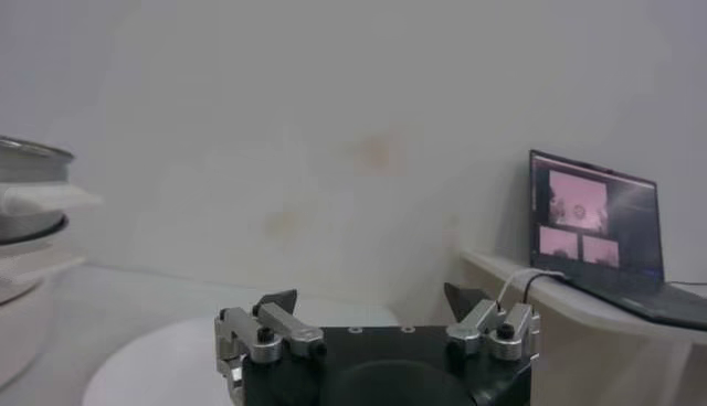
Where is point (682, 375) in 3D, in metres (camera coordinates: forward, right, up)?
(0.952, 0.859, -0.438)

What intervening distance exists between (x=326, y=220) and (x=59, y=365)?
0.47 metres

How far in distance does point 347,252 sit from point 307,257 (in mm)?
84

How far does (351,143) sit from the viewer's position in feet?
2.45

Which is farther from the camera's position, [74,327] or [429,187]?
[429,187]

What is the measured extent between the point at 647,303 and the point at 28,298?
78.4 cm

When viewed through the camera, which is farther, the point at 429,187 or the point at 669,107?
the point at 669,107

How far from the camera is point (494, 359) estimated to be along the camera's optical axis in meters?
0.15

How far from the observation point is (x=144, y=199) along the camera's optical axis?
67.1cm

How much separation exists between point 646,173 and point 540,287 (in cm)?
61.2

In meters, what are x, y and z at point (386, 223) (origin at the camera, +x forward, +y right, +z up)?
(0.782, 0.064, -0.029)

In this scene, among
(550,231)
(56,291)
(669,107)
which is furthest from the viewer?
(669,107)

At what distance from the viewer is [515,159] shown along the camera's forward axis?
83.6cm

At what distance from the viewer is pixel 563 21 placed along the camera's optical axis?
2.721 feet

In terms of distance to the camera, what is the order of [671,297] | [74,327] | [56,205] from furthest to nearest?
1. [671,297]
2. [74,327]
3. [56,205]

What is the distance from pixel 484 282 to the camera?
2.602 feet

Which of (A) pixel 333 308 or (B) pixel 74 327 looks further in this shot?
(A) pixel 333 308

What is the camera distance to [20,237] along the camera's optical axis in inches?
12.28

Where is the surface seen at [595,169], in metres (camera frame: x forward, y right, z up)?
(0.851, 0.565, 0.095)

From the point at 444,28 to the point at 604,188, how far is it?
0.52m

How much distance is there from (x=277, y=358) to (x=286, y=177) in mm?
601

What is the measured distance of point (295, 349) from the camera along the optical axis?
151mm

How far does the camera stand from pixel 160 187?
67.6 centimetres
